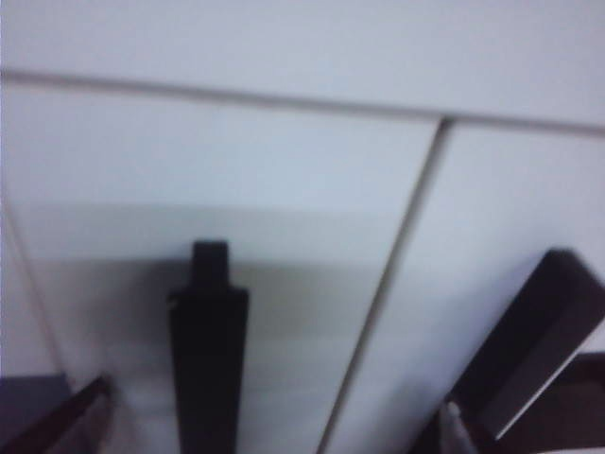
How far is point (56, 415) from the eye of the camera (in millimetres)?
80

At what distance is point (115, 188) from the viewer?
0.242ft

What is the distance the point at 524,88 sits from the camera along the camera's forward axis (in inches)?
2.86

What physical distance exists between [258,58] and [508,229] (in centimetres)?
6.3

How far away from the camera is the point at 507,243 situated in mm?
94

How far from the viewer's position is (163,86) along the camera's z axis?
2.56 inches

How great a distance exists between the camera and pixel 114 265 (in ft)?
0.273

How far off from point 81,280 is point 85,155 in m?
0.028

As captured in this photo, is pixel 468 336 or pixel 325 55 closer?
pixel 325 55

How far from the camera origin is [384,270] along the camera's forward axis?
0.095 m

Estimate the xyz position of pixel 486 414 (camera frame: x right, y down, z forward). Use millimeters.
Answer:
(47, 50, 115)

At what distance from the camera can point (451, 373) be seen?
12.3 cm

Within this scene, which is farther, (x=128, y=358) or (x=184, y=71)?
(x=128, y=358)

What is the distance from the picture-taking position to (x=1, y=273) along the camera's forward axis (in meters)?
0.081

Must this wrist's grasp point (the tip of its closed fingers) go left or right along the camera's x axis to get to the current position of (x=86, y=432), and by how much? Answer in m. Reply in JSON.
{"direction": "left", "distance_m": 0.033}

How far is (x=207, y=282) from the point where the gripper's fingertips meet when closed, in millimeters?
35

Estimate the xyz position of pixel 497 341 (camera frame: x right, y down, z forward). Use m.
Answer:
(0.048, 0.029, 0.109)

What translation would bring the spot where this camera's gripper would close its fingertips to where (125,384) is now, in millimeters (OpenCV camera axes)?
(-36, 0, 10)

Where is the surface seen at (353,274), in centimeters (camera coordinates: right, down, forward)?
(0.9, 1.0, 9.4)

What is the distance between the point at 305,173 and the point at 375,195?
1.5 centimetres

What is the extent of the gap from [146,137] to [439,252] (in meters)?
0.062

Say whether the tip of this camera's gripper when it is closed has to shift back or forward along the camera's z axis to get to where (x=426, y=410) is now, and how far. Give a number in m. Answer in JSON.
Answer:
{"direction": "forward", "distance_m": 0.040}
